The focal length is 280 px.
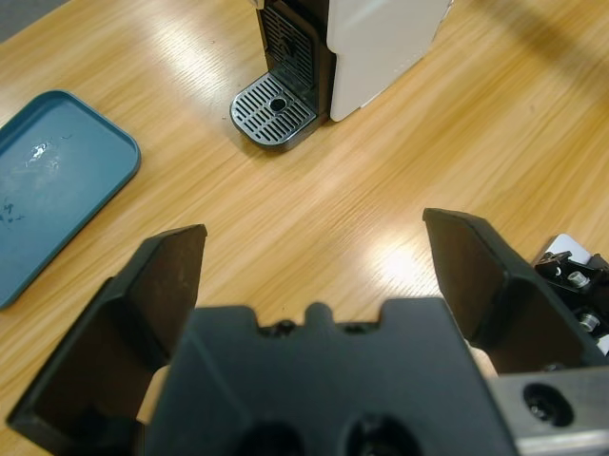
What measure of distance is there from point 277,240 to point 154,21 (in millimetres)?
352

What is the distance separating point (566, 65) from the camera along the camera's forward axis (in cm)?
38.7

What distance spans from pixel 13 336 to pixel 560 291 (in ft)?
1.77

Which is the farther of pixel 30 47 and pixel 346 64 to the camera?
pixel 30 47

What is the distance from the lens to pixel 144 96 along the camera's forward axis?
1.130 feet

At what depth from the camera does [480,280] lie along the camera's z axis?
0.09 metres

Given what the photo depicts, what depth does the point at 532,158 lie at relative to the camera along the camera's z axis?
344 millimetres

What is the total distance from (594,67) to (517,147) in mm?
212

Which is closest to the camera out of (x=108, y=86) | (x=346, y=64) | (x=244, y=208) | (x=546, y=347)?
(x=546, y=347)

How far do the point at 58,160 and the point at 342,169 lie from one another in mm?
325

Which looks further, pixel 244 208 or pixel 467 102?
pixel 467 102

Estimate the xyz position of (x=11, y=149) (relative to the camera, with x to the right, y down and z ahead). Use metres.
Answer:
(-0.350, -0.113, 0.318)

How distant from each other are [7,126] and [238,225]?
0.30 meters

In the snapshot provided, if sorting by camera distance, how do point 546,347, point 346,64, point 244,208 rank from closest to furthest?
point 546,347, point 346,64, point 244,208

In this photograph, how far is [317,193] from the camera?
1.056ft

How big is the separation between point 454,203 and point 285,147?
0.20 metres

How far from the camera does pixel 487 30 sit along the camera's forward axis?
395 millimetres

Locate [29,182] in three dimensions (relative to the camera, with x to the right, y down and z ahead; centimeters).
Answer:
(-31.5, -7.1, 30.9)

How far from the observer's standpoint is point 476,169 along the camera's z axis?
337mm

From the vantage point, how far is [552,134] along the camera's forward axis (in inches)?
13.95

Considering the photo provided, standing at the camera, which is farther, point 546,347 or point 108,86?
point 108,86

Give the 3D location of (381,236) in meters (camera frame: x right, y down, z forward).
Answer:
(0.077, -0.011, 0.312)

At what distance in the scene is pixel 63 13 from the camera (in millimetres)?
373
